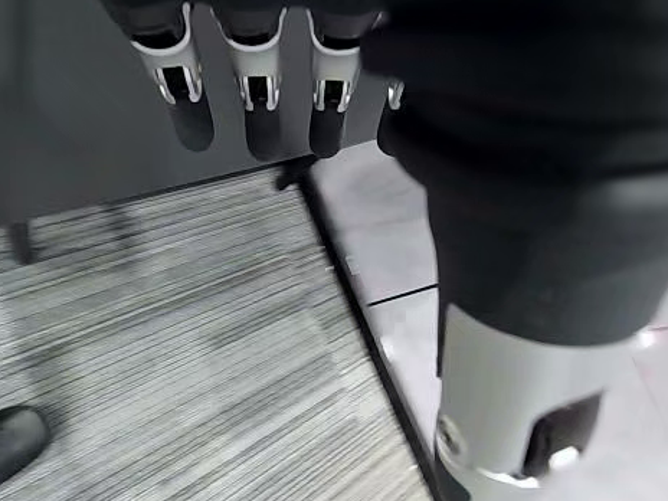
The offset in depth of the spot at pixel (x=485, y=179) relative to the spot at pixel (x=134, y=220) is -571 mm.
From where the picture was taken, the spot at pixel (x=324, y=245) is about 795 mm away.
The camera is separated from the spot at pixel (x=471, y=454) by 113 mm.
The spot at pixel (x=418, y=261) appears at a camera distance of 670 mm.
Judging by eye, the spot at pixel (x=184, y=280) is 655 mm from the camera.
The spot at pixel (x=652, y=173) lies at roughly 62 mm from the camera.
